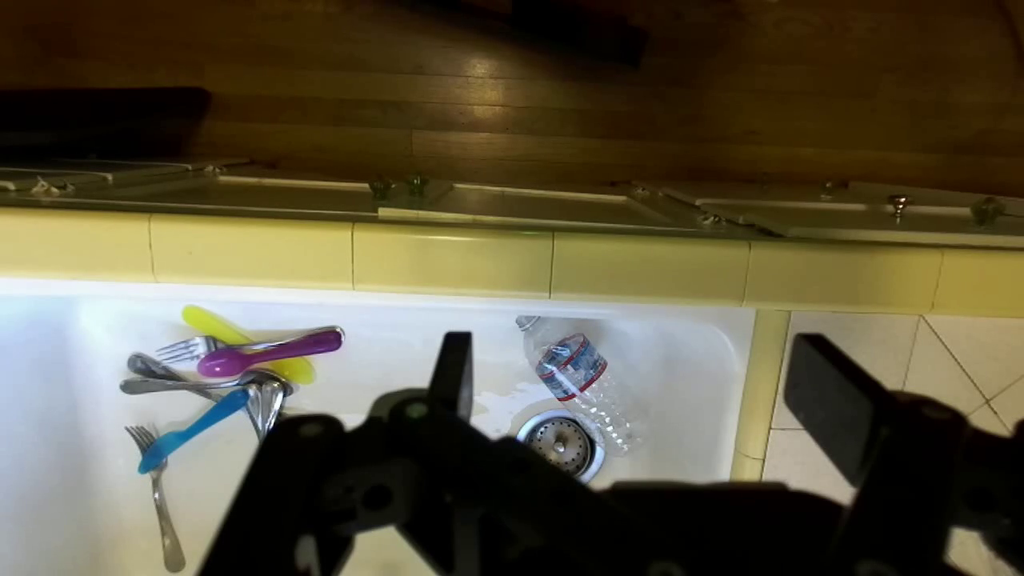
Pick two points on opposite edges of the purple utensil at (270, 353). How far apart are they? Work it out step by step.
Actual size ~ 16.4 cm
Edge pixels: (198, 368), (342, 340)
Size in the image = sqrt((342 - 198)**2 + (368 - 340)**2) = 147 px
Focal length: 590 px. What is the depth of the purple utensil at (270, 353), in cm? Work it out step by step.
Distance from the camera = focal length * actual size / size in the image = 590 * 16.4 / 147 = 65.8 cm
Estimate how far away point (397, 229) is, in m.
0.45
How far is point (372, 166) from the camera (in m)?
1.35
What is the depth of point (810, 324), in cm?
62.7
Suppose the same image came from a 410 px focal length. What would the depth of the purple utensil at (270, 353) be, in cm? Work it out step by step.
Distance from the camera = focal length * actual size / size in the image = 410 * 16.4 / 147 = 45.7 cm
